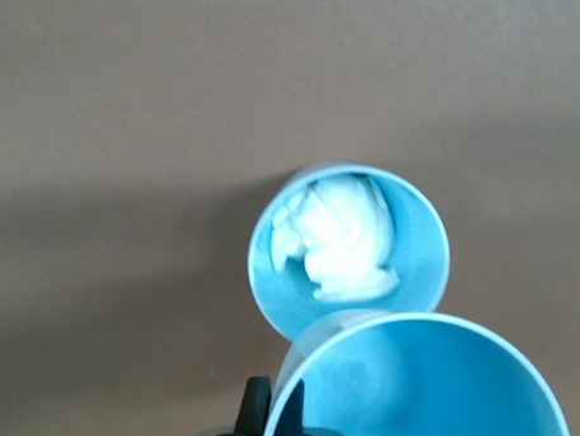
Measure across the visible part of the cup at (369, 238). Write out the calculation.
True size: about 9.7 cm
Edges: (248, 265), (442, 222)
Size in the image = sqrt((442 - 248)^2 + (265 - 222)^2) = 199 px
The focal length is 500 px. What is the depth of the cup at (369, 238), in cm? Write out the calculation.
Distance from the camera = focal length * true size / size in the image = 500 * 9.7 / 199 = 24.4 cm
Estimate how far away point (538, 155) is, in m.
0.262
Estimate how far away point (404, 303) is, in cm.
23.9
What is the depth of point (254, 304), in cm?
27.3
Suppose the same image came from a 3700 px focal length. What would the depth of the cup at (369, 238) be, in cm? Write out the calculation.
Distance from the camera = focal length * true size / size in the image = 3700 * 9.7 / 199 = 180.4 cm
